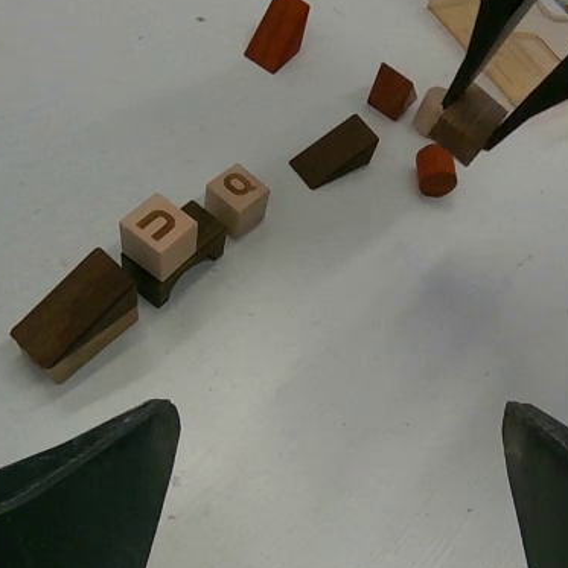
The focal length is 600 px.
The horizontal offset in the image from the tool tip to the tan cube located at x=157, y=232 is 4.1 in to the left.
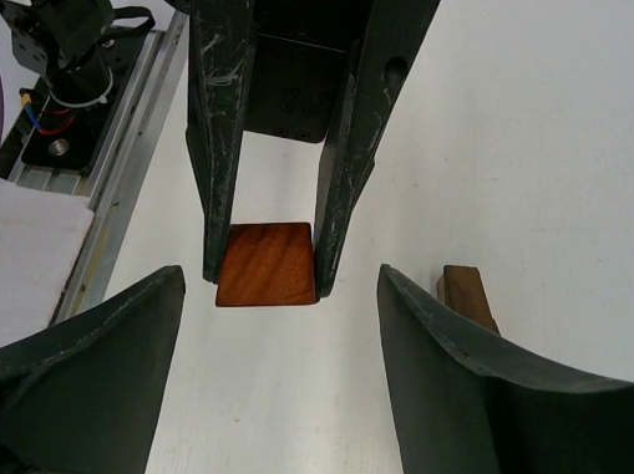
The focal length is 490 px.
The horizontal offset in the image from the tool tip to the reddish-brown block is 0.2 in to the left.
